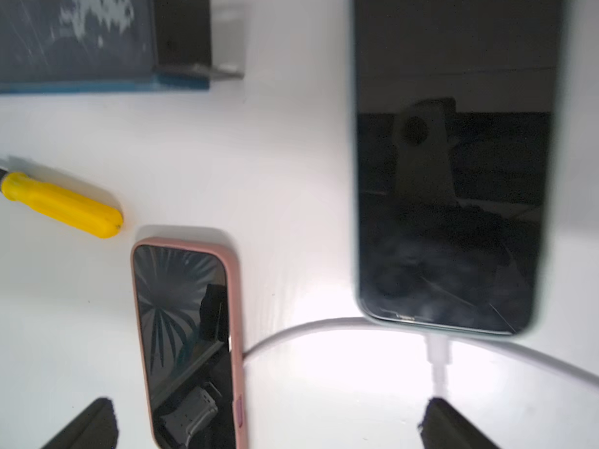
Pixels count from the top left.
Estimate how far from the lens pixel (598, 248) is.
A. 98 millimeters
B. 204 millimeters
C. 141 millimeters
C

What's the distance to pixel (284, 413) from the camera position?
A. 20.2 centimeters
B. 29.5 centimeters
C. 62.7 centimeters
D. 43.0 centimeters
A

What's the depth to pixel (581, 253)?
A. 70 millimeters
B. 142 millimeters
B

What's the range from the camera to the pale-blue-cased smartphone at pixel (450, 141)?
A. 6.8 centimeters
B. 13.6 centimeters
B

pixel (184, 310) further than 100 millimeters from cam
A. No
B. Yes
B

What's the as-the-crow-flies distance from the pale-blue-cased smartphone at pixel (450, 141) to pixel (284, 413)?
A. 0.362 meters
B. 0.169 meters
B

